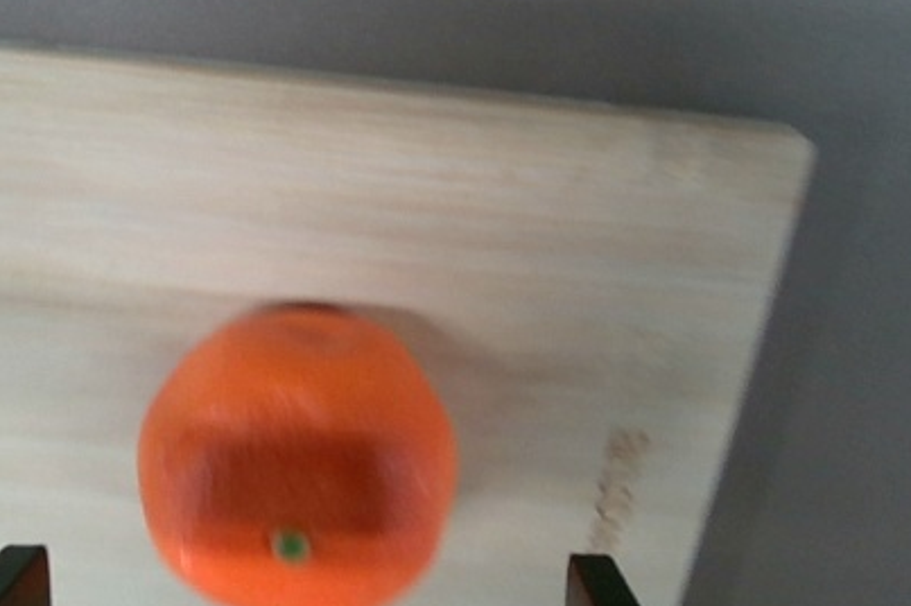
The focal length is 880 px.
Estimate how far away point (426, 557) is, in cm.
19.9
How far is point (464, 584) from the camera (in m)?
0.26
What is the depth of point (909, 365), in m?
0.24
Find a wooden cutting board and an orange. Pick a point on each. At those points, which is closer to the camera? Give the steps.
Wooden cutting board: pixel (3, 231), depth ≈ 22.4 cm
Orange: pixel (299, 453), depth ≈ 18.6 cm
Compare the depths: 18.6 < 22.4
Closer to the camera: orange
